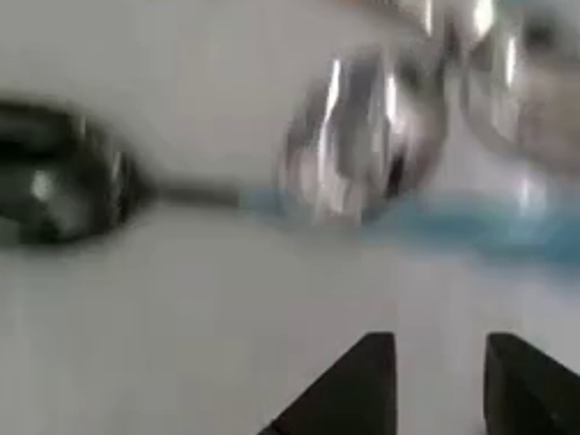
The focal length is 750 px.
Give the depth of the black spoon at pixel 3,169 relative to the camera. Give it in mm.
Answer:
204
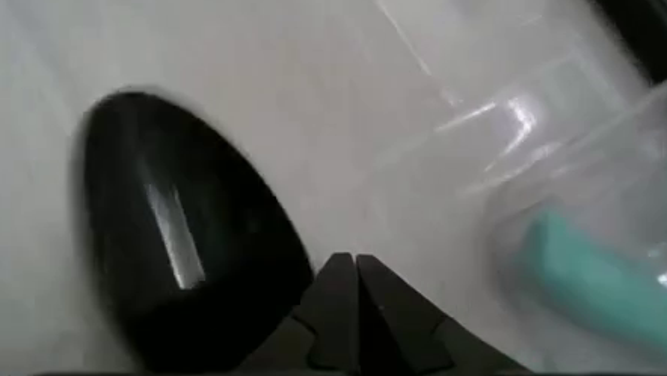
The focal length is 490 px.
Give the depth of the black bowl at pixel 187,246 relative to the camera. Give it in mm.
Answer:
101
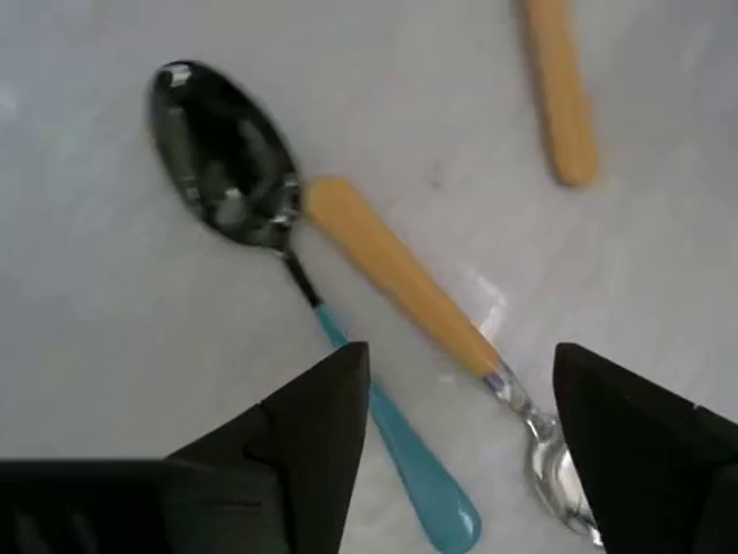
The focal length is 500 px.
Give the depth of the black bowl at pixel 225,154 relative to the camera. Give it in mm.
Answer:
174
